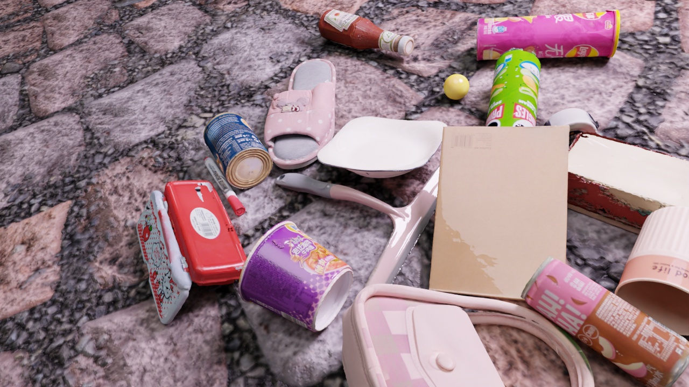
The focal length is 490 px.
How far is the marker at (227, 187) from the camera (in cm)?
77.3
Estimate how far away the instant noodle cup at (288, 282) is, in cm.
57.8
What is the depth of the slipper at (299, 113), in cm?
83.4
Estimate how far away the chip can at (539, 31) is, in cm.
80.8
